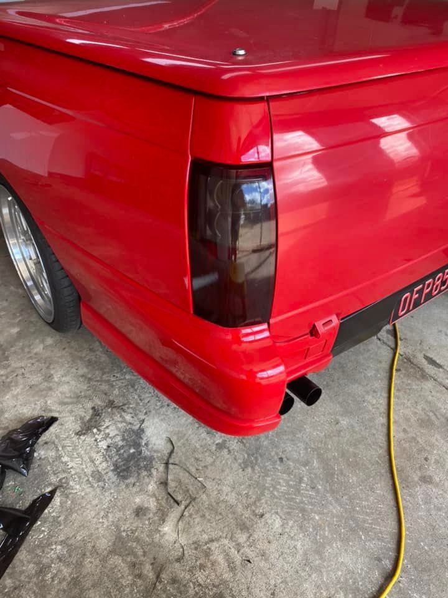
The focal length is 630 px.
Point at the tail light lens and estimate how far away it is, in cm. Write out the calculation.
Location: (232, 243)
Edges: (229, 168), (234, 325)
Apparent span = √((234 - 229)² + (325 - 168)²) = 157 px
True span ≈ 36.4 cm
Distance from the camera = focal length × true span / apparent span = 630 × 36.4 / 157 = 146.1 cm
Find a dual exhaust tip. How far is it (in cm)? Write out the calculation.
Location: (300, 393)
Edges: (279, 411), (317, 384)
Apparent span = √((317 - 279)² + (411 - 384)²) = 47 px
True span ≈ 13.1 cm
Distance from the camera = focal length × true span / apparent span = 630 × 13.1 / 47 = 175.6 cm
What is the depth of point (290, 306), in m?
1.602
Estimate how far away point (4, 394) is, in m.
2.301
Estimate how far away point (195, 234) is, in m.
1.460
